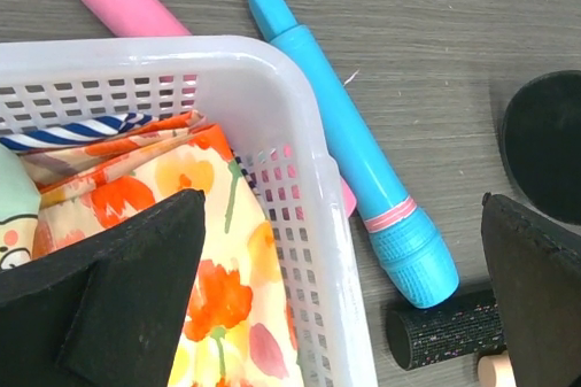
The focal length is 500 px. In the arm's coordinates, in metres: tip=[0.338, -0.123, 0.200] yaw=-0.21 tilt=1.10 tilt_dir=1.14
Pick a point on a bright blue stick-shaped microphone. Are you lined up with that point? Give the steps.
Bright blue stick-shaped microphone: pixel (405, 239)
Spot straight below the gripper: (261, 212)
Gap right in the image ≈ 0.100 m
Gap up in the image ≈ -0.014 m
Image right, in the arm's axes = (cos(yaw), sin(yaw)) = (cos(-0.21), sin(-0.21)) = (0.978, -0.208)
Image up, in the arm's axes = (-sin(yaw), cos(yaw)) = (0.208, 0.978)
Move = gap right × image right + gap up × image up = 0.100 × (0.978, -0.208) + (-0.014) × (0.208, 0.978) = (0.095, -0.034) m
Goal = tip + move = (0.338, -0.123) + (0.095, -0.034) = (0.433, -0.157) m
Distance to move = √(0.095² + (-0.034)²) = 0.101 m
Lined up (within 0.02 m)? 0.101 ≥ 0.02, so no
